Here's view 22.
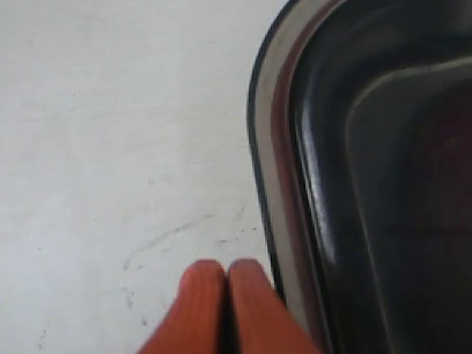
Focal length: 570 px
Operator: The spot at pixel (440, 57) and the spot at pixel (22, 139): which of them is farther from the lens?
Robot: The spot at pixel (22, 139).
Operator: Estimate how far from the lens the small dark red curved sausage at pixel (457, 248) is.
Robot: ~19.5cm.
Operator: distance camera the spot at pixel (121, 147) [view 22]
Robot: ~21.7cm.
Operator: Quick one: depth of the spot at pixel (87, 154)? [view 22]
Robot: ~21.8cm.
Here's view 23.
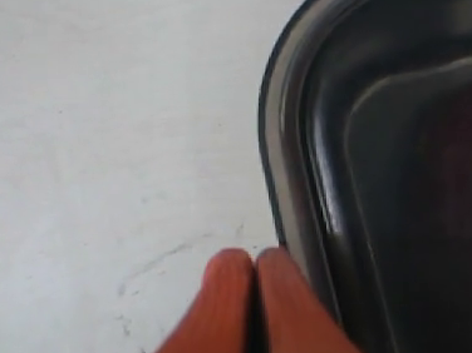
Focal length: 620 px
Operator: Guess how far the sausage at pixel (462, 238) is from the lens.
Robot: ~20.2cm.
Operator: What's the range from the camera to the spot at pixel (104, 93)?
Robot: ~22.8cm.
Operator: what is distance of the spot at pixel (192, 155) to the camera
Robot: ~22.1cm.
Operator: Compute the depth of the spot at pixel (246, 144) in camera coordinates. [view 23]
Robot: ~21.8cm.
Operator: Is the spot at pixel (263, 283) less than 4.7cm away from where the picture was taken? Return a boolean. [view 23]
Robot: False
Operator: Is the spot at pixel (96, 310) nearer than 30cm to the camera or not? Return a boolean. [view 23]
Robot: True
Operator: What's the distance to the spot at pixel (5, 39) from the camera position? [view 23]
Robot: ~23.5cm.
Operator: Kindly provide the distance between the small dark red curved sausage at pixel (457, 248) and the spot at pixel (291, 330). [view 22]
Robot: ~12.4cm.
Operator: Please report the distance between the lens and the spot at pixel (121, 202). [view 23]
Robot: ~22.5cm.
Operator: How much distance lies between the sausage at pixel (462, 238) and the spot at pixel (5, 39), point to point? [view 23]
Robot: ~18.0cm.
